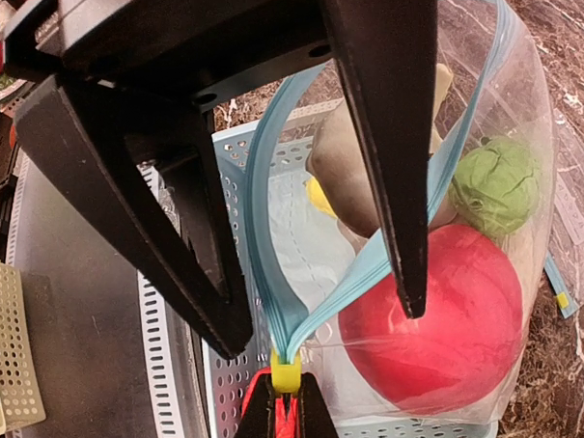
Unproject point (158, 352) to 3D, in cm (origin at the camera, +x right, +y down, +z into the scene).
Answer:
(-15.0, 15.1, 33.3)

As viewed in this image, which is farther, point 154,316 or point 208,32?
point 154,316

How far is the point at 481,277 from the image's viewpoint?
10.0cm

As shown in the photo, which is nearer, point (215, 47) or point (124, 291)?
point (215, 47)

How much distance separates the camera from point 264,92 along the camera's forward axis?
0.411 metres

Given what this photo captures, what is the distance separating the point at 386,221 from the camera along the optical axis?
0.057 m

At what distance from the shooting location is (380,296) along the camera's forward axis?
4.06 inches

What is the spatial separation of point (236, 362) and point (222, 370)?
0.028 m

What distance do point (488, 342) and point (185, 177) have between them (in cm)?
11.2

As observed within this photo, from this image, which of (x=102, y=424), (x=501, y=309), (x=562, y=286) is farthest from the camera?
(x=102, y=424)

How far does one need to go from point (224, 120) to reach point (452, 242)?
36.7 cm

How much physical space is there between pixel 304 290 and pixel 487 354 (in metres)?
0.230

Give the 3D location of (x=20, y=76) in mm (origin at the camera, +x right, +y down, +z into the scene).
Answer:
(-68, -36, 59)

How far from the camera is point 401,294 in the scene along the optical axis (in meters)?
0.066

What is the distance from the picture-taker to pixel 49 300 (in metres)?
0.406

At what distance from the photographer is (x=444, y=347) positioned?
3.65 inches

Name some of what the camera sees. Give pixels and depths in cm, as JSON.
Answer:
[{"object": "zip-top bag", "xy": [439, 277], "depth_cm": 10.0}, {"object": "yellow slider", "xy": [285, 373], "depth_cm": 8.2}]

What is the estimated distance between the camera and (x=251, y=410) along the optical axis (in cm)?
7.1
